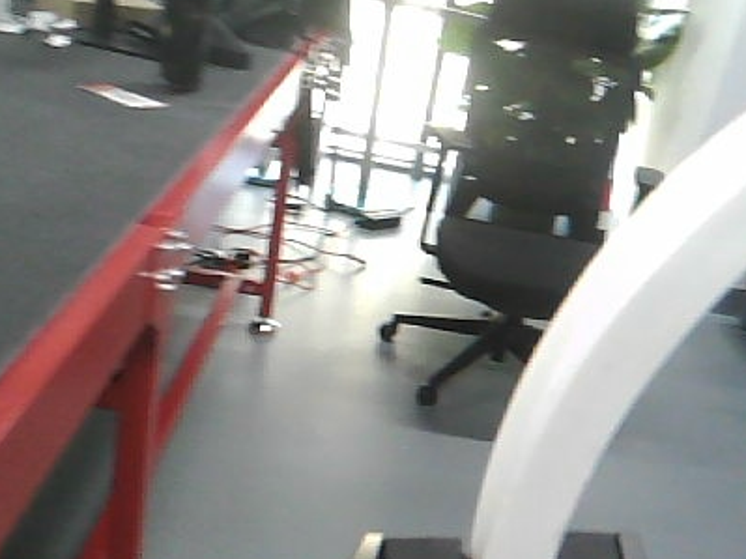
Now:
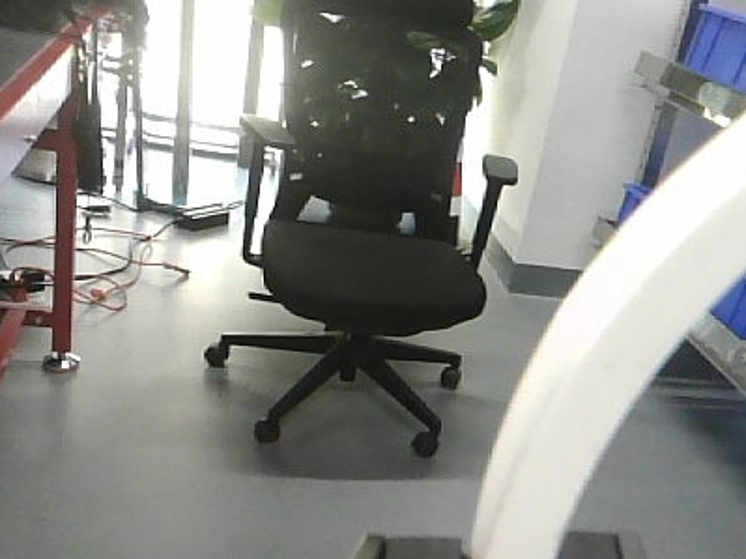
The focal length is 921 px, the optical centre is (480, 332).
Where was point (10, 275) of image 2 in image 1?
[226, 254]
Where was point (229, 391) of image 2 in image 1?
[394, 361]
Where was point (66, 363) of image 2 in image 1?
[266, 327]
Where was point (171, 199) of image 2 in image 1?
[355, 202]
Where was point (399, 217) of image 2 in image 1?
[554, 219]
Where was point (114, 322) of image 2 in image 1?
[305, 299]
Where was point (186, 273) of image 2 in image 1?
[363, 264]
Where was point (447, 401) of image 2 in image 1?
hidden
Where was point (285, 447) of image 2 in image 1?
[440, 410]
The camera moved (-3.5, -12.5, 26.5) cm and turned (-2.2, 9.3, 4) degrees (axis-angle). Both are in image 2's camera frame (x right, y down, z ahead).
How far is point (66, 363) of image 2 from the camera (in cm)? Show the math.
In image 1: (266, 327)
Lens distortion: small
Without the rotation = (266, 327) rotated by (2.2, -9.3, -4) degrees = (100, 312)
Disparity in y = 312 - 363 = -51 px
Pixels from centre = 312 - 332 = -20 px
Depth = (focal length * move down - pixels from centre * move ahead) / disparity = (921 * (-12.5) - (-20) * 26.5) / (-51) = (-11512.5 - (-530)) / (-51) = -10982.5 / (-51) = 215.3 cm
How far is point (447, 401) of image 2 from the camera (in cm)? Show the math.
In image 1: hidden, so can't triangulate
Estimated depth: about 238.2 cm
